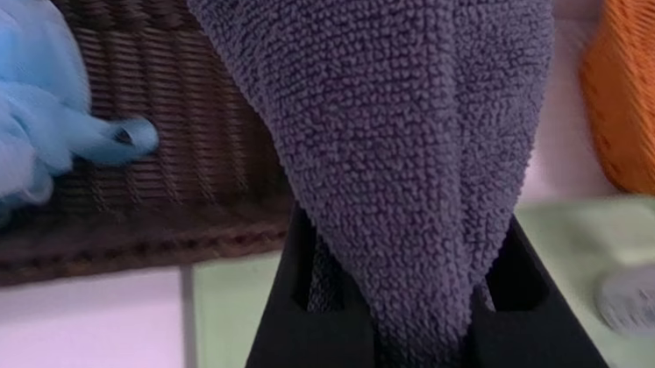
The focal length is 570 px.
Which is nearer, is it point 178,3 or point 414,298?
point 414,298

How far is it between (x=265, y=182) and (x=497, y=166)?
1.014 feet

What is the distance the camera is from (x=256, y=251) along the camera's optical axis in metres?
0.290

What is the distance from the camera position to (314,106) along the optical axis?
0.241 ft

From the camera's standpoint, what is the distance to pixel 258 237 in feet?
0.957

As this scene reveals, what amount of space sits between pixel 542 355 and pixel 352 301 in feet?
0.082

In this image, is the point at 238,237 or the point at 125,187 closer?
the point at 238,237

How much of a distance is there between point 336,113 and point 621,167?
1.396 feet

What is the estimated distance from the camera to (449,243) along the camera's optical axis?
0.071 m

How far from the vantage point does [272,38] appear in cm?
7.6

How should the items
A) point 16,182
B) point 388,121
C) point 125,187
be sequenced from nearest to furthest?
point 388,121, point 16,182, point 125,187

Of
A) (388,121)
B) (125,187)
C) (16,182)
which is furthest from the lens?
(125,187)

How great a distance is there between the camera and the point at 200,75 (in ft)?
1.265

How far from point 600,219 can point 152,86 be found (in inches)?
13.78

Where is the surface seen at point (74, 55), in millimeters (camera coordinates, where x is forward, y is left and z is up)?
(290, 130, 66)

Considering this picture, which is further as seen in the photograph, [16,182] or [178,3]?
[178,3]

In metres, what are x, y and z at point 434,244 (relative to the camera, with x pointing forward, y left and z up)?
(0.071, -0.013, -0.007)

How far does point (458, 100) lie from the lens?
7.3cm

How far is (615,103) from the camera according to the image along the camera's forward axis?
420 mm

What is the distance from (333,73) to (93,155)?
0.271 m

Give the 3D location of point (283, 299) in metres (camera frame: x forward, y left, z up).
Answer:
(0.080, 0.006, -0.016)

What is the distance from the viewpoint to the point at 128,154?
0.326 metres
